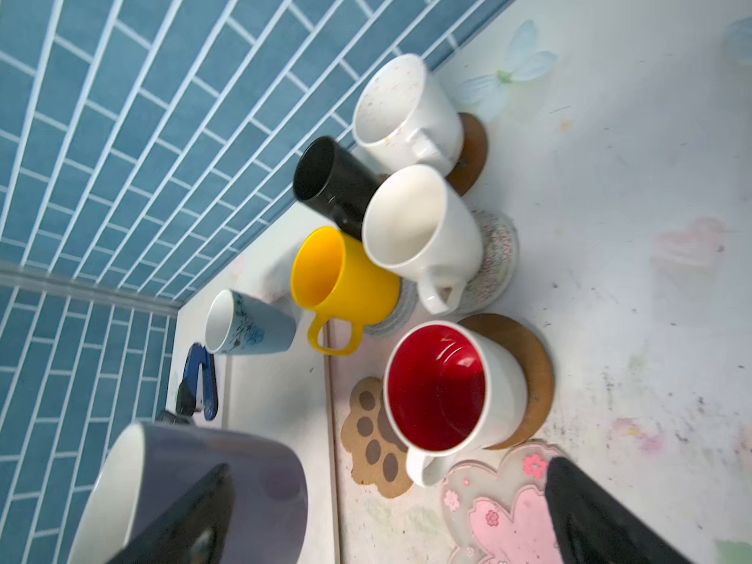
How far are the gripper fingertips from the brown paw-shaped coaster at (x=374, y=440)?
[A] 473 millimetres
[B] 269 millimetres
B
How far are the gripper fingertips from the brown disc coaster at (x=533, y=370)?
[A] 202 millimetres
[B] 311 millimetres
A
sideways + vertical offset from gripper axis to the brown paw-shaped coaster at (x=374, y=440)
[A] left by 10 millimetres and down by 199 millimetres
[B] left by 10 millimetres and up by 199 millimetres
A
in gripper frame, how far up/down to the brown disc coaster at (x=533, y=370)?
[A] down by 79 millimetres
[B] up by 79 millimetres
A
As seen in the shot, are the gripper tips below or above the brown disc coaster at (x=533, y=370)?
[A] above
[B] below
B
